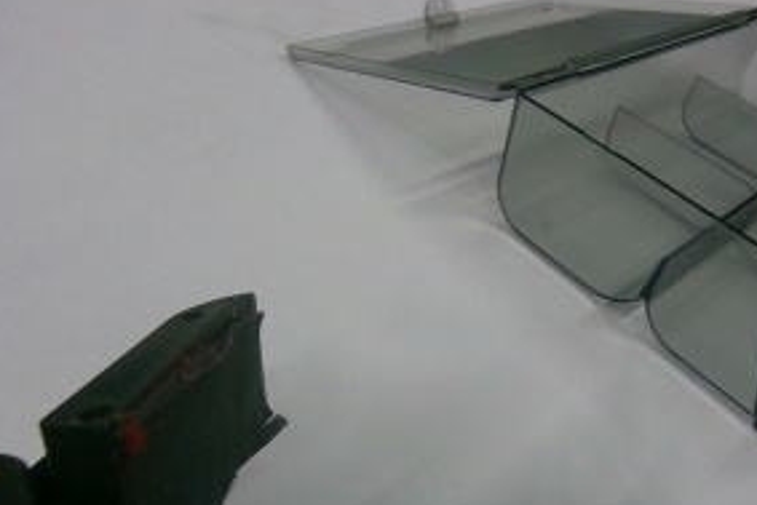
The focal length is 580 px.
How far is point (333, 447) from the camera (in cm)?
13.0
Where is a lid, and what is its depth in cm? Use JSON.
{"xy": [415, 49], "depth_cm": 26.9}
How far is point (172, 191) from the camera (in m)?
0.18
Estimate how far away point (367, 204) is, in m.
0.19
